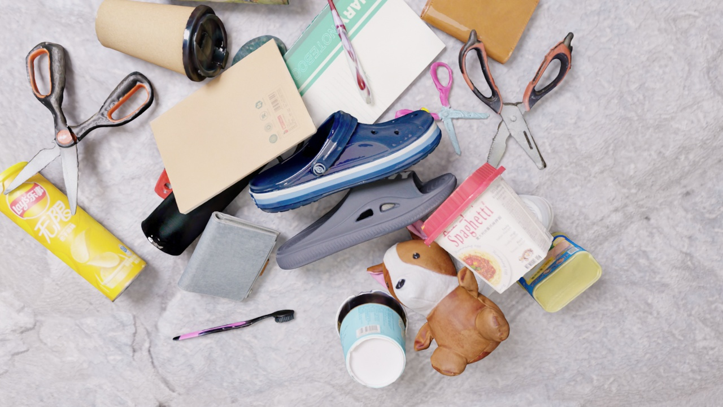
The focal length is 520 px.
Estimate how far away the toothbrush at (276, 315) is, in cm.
77.9
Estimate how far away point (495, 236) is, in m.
0.572
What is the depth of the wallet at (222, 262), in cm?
72.6
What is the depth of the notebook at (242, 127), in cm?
66.0
